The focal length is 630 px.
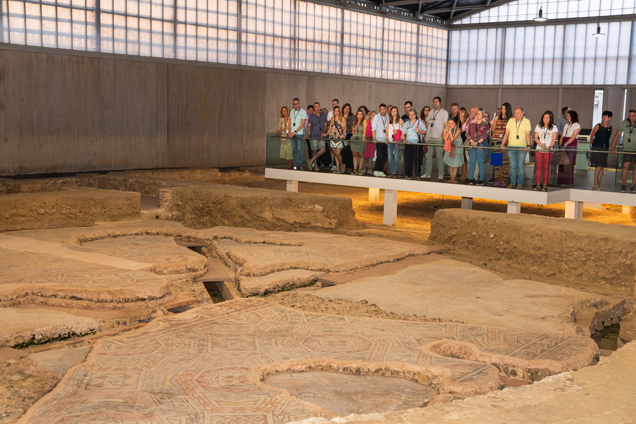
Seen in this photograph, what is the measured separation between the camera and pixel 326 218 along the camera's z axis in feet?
33.8

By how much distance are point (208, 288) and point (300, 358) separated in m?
3.31

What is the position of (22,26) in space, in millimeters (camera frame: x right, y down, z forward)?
(-6855, -4325, 14633)

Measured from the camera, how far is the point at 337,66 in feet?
73.9

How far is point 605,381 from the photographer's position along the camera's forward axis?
3.52 metres

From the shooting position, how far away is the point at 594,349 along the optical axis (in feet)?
15.0

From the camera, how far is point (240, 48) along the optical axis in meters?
19.4

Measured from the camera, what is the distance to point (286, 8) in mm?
20500

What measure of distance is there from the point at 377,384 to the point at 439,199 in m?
11.9

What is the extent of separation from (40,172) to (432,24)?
17160 millimetres

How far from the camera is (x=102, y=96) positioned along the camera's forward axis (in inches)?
639

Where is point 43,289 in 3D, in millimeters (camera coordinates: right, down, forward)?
(-2494, 703, 5723)

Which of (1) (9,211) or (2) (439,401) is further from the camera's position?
(1) (9,211)

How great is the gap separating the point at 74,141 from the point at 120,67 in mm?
2316

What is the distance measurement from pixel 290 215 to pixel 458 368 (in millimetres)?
6419

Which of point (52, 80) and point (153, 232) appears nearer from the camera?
point (153, 232)

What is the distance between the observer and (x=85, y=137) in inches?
632

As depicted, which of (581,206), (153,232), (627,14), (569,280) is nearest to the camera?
(569,280)

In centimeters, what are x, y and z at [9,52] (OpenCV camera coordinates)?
(-708, -367, 1445)

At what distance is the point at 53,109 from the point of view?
1538cm

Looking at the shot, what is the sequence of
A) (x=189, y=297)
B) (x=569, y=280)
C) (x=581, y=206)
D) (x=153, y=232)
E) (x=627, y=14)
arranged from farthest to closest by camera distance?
1. (x=627, y=14)
2. (x=581, y=206)
3. (x=153, y=232)
4. (x=569, y=280)
5. (x=189, y=297)

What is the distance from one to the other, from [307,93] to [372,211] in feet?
29.4
